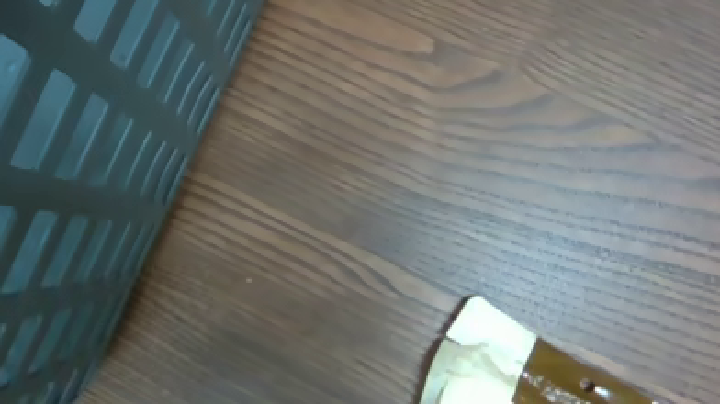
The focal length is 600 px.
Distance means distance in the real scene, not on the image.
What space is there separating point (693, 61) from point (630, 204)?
0.09 metres

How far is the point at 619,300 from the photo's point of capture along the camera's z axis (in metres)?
0.33

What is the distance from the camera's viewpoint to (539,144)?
336mm

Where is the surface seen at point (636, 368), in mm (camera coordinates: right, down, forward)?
(149, 90, 321)

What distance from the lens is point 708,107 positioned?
336mm

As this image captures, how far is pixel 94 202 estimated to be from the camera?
0.22 m

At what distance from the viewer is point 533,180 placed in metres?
0.33

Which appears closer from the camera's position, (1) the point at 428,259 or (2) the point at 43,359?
(2) the point at 43,359

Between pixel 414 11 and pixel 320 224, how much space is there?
0.431 feet

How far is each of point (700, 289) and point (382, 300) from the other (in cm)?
17.1

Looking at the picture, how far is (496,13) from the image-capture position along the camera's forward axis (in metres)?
0.34

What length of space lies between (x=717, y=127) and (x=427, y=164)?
0.521 feet

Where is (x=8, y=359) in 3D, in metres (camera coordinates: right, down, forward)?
(-0.124, 0.055, 0.200)

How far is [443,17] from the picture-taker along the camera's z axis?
34.5cm

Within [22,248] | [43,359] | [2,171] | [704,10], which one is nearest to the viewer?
[2,171]

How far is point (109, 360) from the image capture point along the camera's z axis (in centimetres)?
32.7

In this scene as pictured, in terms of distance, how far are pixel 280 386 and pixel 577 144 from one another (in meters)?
0.21

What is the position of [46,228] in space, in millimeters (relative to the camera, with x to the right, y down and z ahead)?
(-103, 9, 191)

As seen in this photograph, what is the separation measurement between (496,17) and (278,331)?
214 millimetres

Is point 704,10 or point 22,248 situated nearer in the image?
point 22,248

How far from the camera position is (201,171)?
33.8 centimetres

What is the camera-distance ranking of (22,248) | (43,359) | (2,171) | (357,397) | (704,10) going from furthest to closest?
(704,10) → (357,397) → (43,359) → (22,248) → (2,171)

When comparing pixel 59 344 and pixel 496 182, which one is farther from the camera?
pixel 496 182
